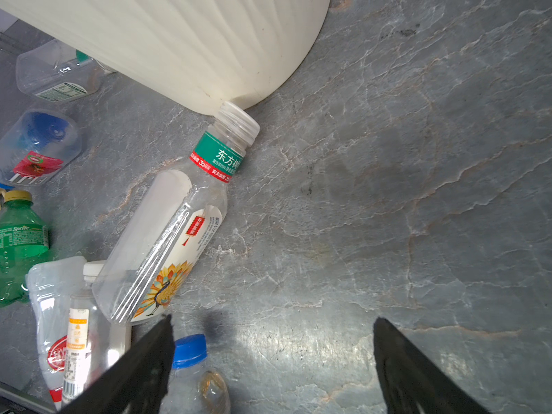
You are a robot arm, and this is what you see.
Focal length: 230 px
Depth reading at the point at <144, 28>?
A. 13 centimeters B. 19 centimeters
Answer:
A
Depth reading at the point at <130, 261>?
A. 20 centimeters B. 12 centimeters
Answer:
A
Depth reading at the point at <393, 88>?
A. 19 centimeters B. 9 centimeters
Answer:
A
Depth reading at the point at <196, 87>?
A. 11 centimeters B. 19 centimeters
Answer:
B
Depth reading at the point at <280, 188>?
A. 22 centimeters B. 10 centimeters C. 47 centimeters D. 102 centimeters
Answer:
A
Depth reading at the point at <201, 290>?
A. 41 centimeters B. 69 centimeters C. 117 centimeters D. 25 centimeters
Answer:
D
